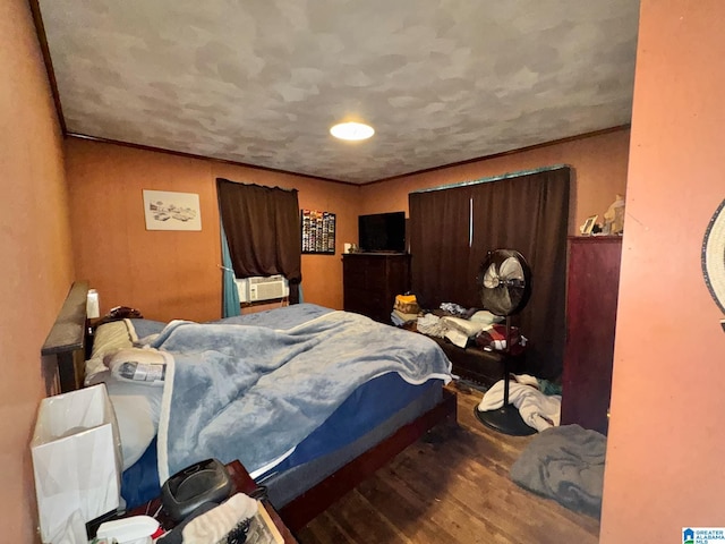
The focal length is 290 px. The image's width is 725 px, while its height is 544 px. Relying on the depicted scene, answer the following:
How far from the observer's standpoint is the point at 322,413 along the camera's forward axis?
1.40 meters

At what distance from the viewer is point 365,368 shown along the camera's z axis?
164 cm

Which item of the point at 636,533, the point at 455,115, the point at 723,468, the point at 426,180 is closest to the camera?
the point at 723,468

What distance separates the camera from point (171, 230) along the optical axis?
307cm

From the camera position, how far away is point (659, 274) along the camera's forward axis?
87 centimetres

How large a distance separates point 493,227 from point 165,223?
11.3 feet

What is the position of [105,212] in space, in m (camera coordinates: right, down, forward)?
(-2.35, -0.54, 2.70)

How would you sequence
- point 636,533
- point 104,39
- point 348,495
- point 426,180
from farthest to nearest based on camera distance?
point 426,180
point 348,495
point 104,39
point 636,533

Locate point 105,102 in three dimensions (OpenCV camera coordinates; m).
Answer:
(-1.70, -1.12, 1.95)

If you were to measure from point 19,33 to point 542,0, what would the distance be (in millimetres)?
1833

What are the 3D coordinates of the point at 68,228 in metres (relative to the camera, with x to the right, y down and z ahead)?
(-2.23, -0.33, 2.24)

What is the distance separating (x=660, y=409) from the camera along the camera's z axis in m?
0.89

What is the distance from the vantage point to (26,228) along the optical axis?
0.87 meters

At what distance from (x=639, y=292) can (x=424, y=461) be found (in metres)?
1.58

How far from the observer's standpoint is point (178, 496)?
2.79ft

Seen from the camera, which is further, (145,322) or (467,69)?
(145,322)

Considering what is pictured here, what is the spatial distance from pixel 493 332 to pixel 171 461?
263 cm

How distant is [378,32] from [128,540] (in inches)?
75.6

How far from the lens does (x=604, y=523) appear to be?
1028mm

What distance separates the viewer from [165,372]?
1.22m

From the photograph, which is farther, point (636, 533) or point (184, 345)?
point (184, 345)

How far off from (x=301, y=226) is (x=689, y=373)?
3894mm

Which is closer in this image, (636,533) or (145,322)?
(636,533)
